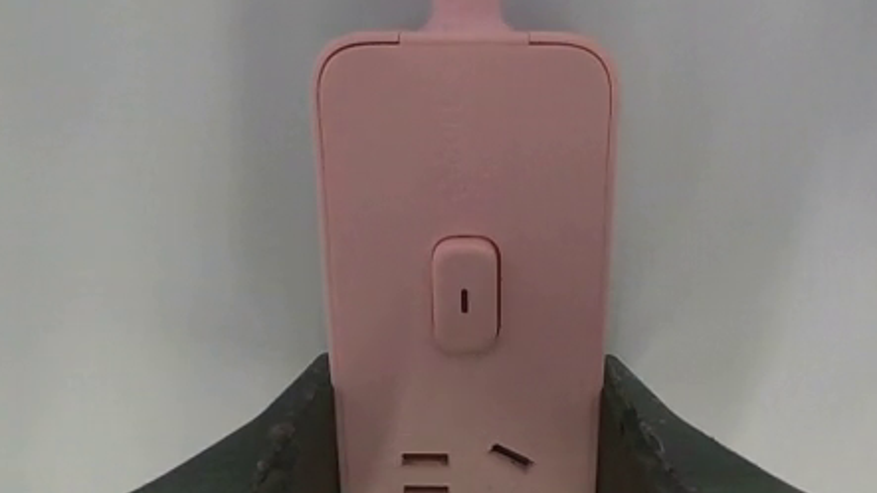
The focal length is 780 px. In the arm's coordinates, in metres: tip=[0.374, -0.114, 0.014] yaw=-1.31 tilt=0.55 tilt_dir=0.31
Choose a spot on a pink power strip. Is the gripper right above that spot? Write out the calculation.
Pink power strip: pixel (464, 129)
Spot straight below the gripper: (472, 375)
Gap right in the picture ~ 0.000 m
Gap up in the picture ~ 0.050 m
Picture right, in the arm's axes = (cos(yaw), sin(yaw)) = (cos(-1.31), sin(-1.31)) = (0.258, -0.966)
Picture up, in the arm's axes = (-sin(yaw), cos(yaw)) = (0.966, 0.258)
Move = gap right * picture right + gap up * picture up = 0.000 * (0.258, -0.966) + 0.050 * (0.966, 0.258) = (0.048, 0.013) m
Goal = tip + move = (0.374, -0.114) + (0.048, 0.013) = (0.422, -0.101) m
Length of the move = sqrt(0.048**2 + 0.013**2) = 0.050 m
Lined up (within 0.02 m)? 0.050 >= 0.02, so no
